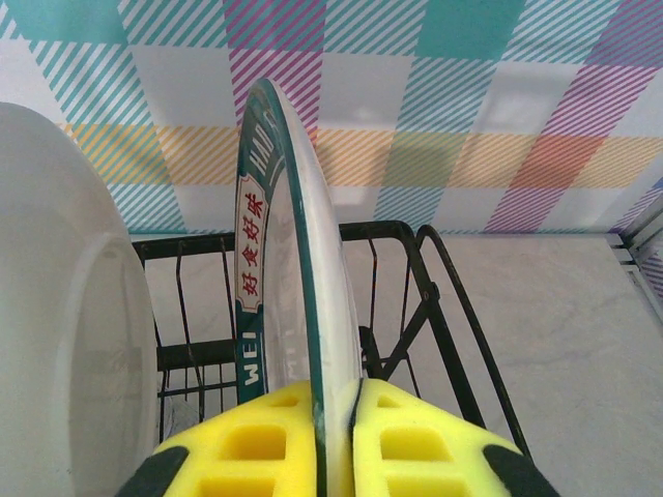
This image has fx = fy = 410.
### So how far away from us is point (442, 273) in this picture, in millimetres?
555 millimetres from the camera.

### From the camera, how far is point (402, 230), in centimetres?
Roughly 27.2 centimetres from the viewpoint.

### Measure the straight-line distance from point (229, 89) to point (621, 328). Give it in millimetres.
About 562 millimetres.

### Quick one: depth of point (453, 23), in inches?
Point (453, 23) sits about 14.4 inches away.

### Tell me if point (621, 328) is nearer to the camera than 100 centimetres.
yes

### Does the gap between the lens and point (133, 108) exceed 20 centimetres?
yes

